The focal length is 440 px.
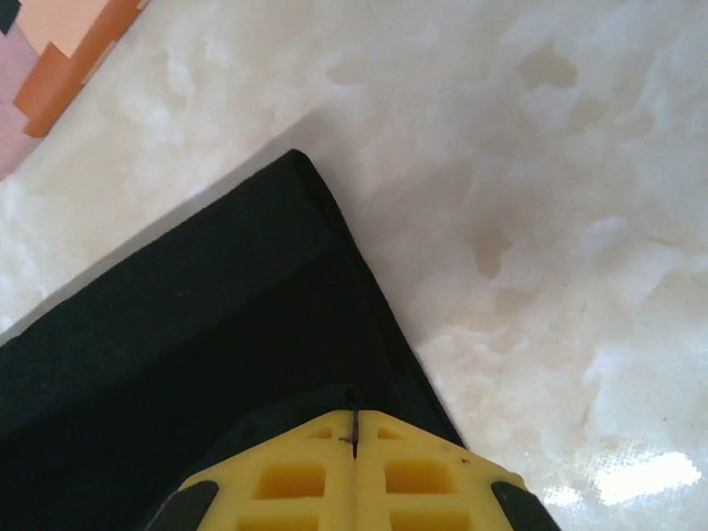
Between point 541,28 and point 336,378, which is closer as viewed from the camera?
point 541,28

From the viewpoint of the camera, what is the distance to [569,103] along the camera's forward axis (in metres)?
0.11

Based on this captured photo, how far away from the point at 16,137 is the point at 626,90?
199 millimetres

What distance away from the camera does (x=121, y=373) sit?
0.16 metres

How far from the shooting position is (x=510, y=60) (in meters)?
0.11

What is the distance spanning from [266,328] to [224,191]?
0.154 ft

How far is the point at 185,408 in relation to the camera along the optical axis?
0.495 feet

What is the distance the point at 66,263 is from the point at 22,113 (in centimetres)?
5.6

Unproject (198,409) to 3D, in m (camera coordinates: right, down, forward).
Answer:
(-0.054, 0.048, 0.150)

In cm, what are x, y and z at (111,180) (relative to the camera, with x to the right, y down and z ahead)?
(-8.8, -3.3, 15.7)

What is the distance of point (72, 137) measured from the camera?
0.527 feet

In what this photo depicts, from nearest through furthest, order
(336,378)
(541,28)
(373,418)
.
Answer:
(373,418) < (541,28) < (336,378)

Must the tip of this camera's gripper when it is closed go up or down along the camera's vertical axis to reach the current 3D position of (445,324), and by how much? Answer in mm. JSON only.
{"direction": "up", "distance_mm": 20}

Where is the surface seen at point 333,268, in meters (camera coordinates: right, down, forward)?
(-0.006, -0.001, 0.132)

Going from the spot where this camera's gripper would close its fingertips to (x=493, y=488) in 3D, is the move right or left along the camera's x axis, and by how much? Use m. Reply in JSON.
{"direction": "right", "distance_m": 0.019}

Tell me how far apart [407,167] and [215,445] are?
0.366 feet

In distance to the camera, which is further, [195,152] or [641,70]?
[195,152]

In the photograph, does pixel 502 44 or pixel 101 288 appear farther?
pixel 101 288

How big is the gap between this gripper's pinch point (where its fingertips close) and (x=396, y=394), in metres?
0.04

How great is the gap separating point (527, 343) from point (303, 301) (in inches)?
2.59

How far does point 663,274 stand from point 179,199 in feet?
0.48

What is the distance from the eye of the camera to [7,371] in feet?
0.57

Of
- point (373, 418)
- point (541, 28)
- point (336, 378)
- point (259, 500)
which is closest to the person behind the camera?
point (259, 500)

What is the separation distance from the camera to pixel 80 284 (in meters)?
0.17

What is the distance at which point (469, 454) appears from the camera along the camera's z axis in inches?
2.83

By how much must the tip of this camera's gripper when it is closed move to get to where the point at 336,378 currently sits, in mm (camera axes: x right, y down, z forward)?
(-6, -2, 41)

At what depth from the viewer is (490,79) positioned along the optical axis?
114 millimetres
